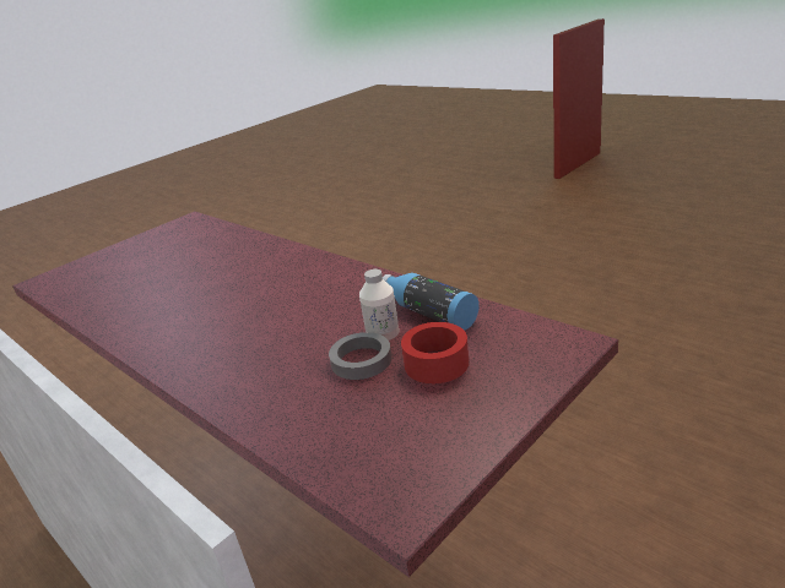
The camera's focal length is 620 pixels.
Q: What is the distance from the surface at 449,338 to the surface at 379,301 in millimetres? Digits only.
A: 136
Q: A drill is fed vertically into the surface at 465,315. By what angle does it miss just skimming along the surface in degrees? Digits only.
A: 0
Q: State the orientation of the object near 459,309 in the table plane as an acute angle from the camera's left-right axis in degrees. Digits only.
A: 47
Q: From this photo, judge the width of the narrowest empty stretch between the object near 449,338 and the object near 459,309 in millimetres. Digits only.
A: 29
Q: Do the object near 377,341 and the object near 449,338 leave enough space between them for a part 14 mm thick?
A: yes
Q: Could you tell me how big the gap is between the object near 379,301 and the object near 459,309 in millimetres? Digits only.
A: 35
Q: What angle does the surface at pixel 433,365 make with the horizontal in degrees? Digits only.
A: 89
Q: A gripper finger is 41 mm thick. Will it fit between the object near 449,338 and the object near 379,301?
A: yes
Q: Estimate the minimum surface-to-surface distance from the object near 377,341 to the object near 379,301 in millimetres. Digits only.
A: 7
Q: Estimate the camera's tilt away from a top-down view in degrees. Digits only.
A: 61
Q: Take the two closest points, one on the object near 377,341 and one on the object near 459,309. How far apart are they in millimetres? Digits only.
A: 96
